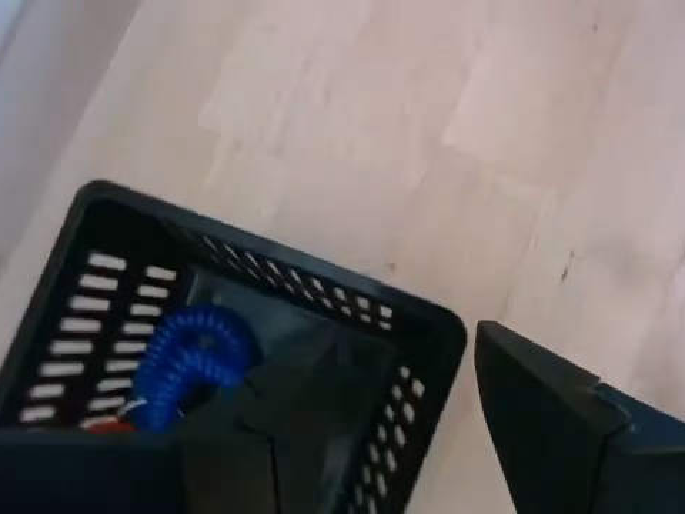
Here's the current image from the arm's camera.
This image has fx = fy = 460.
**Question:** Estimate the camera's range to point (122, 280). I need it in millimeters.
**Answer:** about 151 mm

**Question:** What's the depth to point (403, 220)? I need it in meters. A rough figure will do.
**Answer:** about 0.17 m

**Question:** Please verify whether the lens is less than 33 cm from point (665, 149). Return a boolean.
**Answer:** true

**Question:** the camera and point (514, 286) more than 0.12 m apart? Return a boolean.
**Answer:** true

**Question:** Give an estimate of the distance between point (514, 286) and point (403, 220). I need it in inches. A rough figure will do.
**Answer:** about 2 in

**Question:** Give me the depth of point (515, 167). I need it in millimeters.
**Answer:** about 170 mm

